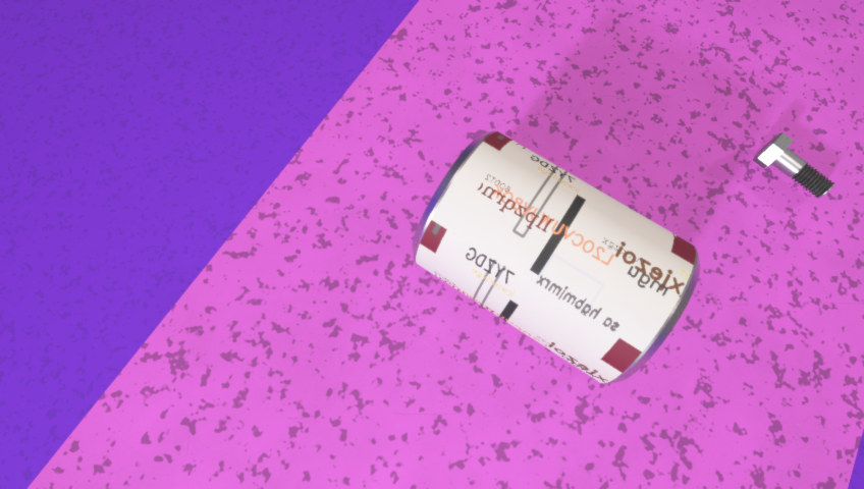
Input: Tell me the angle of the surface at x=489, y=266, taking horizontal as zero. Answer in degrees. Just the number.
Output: 51
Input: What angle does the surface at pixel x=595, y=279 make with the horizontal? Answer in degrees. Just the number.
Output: 21
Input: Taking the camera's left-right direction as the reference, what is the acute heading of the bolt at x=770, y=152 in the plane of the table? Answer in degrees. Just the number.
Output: 45
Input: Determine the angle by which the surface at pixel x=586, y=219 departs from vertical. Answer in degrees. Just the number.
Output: 81
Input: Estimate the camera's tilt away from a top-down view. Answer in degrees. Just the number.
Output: 21
